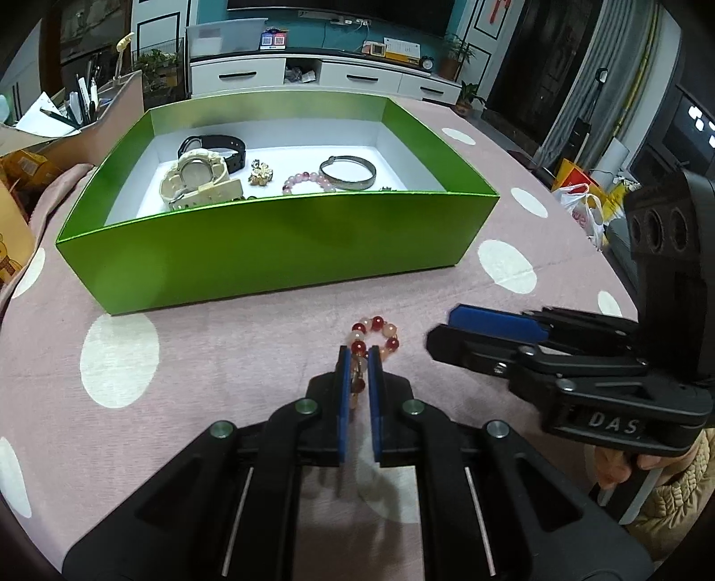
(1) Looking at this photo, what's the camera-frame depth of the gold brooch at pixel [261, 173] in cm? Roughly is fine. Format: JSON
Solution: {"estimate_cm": 23}
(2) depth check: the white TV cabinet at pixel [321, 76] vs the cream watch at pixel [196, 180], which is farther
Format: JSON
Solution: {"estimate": "white TV cabinet"}
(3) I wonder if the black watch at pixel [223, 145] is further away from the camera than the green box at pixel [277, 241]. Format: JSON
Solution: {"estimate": true}
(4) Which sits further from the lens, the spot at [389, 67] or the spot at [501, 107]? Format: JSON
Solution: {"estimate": "spot at [501, 107]"}
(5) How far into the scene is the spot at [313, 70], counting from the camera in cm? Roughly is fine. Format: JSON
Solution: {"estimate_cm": 143}
